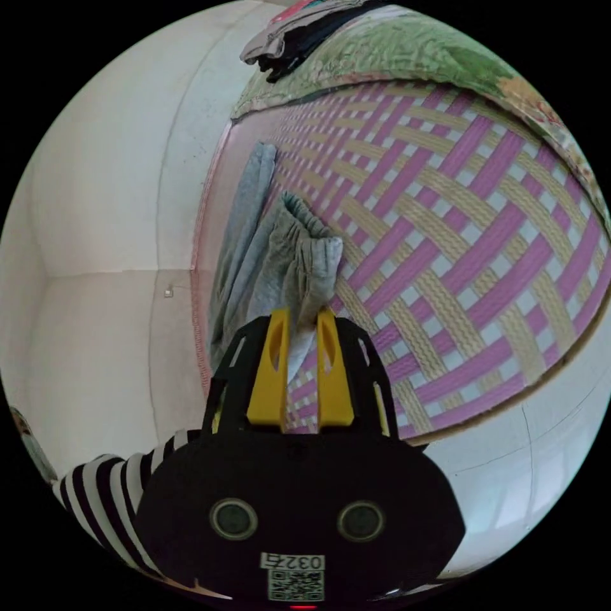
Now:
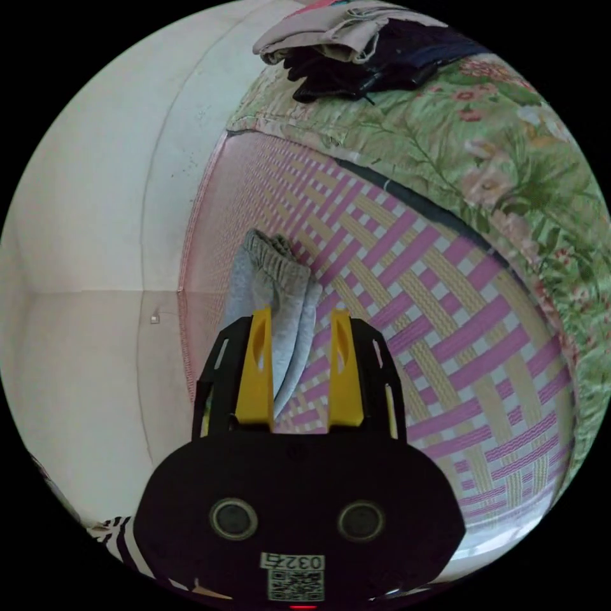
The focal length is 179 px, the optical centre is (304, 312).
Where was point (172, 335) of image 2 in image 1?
[184, 307]
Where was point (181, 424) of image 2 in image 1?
[187, 387]
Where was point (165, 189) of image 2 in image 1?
[178, 174]
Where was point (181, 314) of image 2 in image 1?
[193, 289]
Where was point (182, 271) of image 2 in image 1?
[195, 249]
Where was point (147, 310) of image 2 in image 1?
[161, 286]
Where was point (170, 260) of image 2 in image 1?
[183, 239]
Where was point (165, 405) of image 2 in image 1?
[173, 370]
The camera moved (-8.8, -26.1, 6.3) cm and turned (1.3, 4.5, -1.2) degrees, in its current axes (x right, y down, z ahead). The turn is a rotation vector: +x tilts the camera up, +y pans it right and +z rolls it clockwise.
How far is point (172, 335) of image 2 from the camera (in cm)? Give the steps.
Same point in image 1: (184, 307)
Lens distortion: too large to triangulate
Estimated depth ≈ 142.1 cm
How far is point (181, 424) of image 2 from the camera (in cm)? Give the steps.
Same point in image 1: (187, 387)
Lens distortion: too large to triangulate
Estimated depth ≈ 110.1 cm
